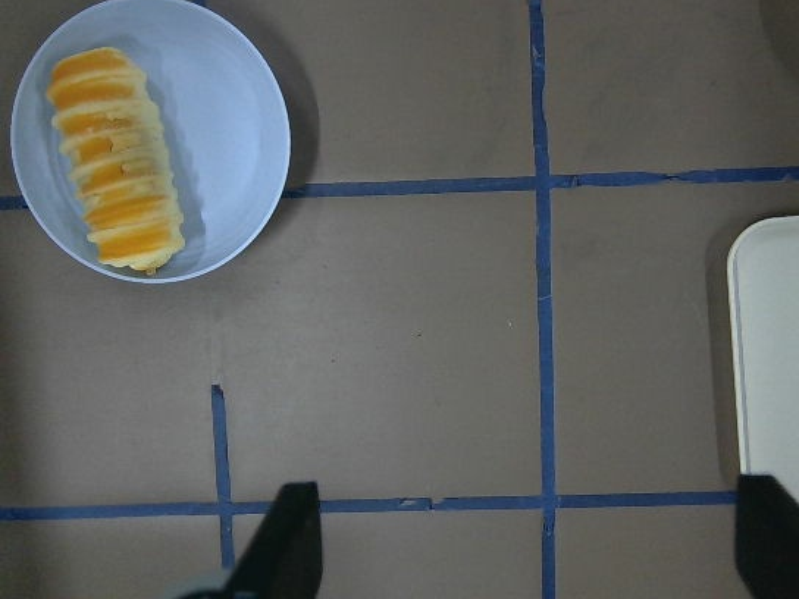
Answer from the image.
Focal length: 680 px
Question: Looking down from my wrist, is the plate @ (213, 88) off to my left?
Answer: Yes.

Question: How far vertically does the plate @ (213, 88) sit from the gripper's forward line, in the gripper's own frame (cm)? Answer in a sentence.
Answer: In the end effector frame, the vertical misalignment between the approach axis and the plate @ (213, 88) is 13 cm up.

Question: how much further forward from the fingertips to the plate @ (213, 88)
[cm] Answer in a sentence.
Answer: The remaining forward travel before the fingers are even with the plate @ (213, 88) is 35 cm.

